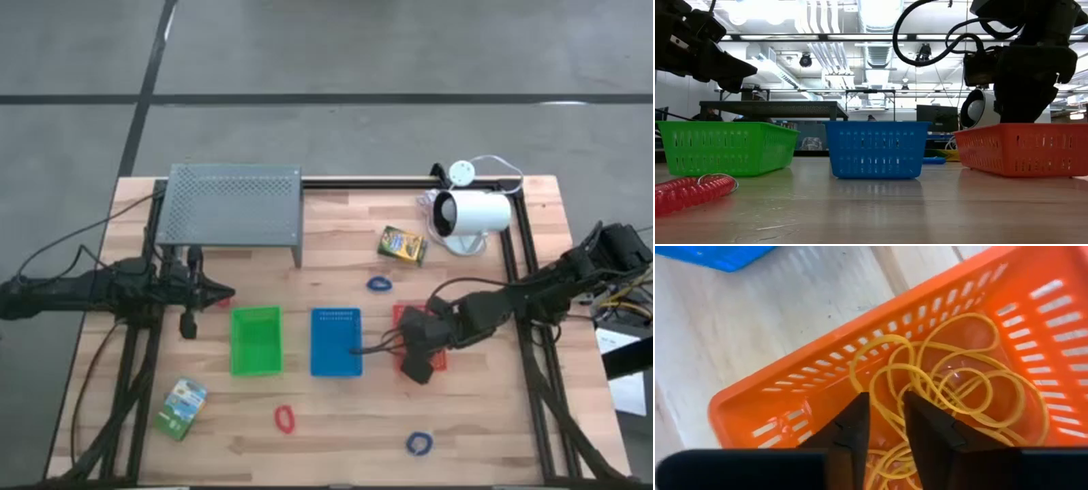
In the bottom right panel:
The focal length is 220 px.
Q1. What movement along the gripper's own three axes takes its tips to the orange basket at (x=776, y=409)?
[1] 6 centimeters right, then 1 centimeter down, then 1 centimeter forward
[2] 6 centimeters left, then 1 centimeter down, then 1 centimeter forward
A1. [2] 6 centimeters left, then 1 centimeter down, then 1 centimeter forward

